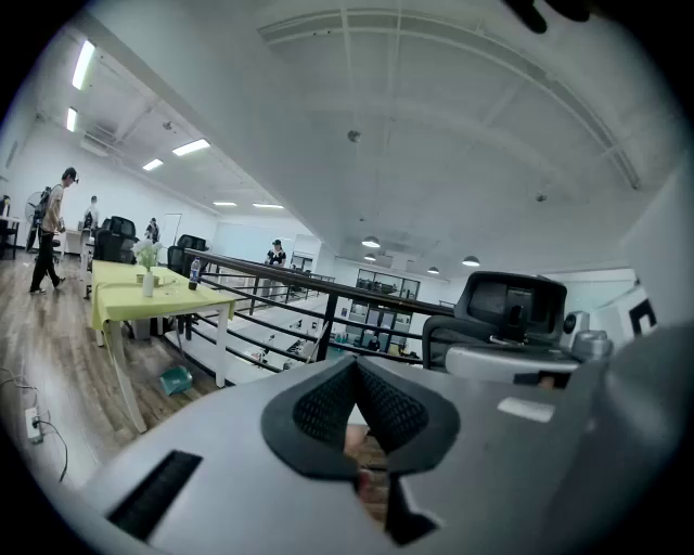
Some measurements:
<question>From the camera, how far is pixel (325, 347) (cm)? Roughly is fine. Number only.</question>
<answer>110</answer>
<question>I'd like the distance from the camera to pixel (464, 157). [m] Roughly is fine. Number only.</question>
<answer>2.23</answer>
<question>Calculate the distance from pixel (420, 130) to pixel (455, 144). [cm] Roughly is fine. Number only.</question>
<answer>68</answer>
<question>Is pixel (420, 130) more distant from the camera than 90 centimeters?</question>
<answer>Yes</answer>
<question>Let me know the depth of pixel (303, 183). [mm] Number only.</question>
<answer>2906</answer>
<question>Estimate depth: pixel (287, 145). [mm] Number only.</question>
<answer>2058</answer>
